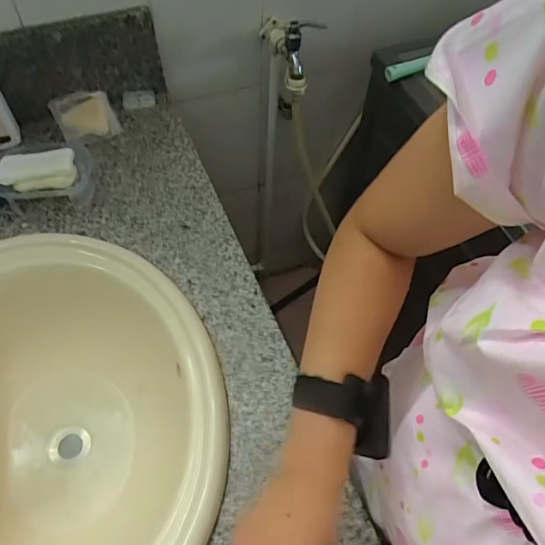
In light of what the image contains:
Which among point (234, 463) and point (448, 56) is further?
point (234, 463)

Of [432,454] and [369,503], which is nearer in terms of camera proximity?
[432,454]

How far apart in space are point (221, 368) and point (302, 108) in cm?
60.6

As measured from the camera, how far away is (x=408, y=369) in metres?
0.475

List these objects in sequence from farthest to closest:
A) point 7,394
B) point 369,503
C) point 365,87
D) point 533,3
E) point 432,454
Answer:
1. point 365,87
2. point 7,394
3. point 369,503
4. point 432,454
5. point 533,3

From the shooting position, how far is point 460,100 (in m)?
0.249

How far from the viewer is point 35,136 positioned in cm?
82.0

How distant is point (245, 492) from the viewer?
1.731ft

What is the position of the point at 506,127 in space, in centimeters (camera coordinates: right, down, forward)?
(11.1, -6.9, 22.8)

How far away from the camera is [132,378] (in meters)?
0.711

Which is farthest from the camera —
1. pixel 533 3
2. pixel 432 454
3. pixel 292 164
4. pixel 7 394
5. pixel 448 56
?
pixel 292 164

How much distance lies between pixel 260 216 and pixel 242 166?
19.4 cm

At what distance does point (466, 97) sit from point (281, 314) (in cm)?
131.7

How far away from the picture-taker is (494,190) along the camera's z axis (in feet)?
0.822

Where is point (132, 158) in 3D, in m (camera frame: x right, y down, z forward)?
(-0.228, -0.184, 0.777)

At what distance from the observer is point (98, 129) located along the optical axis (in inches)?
31.65

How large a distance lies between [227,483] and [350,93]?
0.836m

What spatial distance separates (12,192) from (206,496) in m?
0.498

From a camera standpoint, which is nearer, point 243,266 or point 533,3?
point 533,3

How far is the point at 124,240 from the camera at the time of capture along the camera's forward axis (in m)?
0.701

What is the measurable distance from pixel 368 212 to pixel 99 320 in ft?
1.541

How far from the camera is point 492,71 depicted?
0.796 feet

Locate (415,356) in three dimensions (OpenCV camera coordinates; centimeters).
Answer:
(14.4, 8.4, 48.2)
